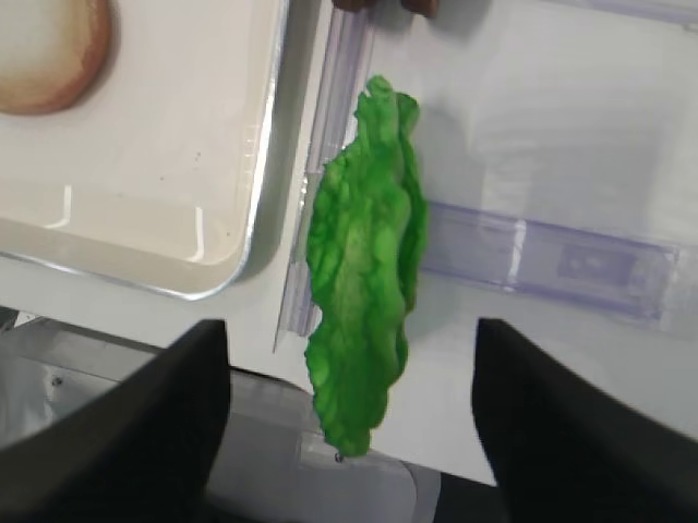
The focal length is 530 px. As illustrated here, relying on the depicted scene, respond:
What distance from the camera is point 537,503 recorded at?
87 mm

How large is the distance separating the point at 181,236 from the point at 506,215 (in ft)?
0.512

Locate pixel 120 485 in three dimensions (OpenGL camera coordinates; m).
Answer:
(-0.029, -0.031, -0.068)

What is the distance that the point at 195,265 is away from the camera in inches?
10.35

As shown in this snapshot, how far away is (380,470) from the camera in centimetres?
51.9

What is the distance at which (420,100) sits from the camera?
0.788 ft

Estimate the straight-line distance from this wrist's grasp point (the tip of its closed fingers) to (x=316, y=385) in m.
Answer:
0.091

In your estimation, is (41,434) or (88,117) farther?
(88,117)

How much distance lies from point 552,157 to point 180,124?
0.565 feet

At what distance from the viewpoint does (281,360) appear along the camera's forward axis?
26.9 centimetres

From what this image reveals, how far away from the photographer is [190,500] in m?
0.099

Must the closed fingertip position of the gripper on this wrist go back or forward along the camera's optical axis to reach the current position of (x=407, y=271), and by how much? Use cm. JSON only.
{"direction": "forward", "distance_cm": 2.4}

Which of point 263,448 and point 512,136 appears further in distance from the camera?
point 263,448

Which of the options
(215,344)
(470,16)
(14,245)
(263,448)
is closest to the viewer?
(215,344)

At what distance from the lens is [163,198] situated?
26.2cm

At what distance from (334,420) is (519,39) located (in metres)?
0.174

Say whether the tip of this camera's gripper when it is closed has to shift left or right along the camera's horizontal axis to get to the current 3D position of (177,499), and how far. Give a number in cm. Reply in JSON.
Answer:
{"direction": "left", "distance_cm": 2.9}

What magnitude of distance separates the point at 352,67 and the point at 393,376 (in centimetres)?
15.8

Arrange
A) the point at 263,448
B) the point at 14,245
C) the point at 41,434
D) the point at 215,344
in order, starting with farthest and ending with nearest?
1. the point at 263,448
2. the point at 14,245
3. the point at 215,344
4. the point at 41,434

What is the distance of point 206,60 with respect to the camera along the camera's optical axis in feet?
0.816

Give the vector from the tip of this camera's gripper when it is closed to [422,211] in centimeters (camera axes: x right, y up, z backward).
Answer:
(2.0, 3.4, -2.7)

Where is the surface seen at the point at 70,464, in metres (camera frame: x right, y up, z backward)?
(-0.034, -0.026, -0.064)

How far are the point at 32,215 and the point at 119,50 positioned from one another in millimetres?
94

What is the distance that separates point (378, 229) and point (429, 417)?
0.534 ft

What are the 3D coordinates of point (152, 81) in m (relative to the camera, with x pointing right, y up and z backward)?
(-0.095, 0.077, -0.253)

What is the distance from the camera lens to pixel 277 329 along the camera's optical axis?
26.7cm
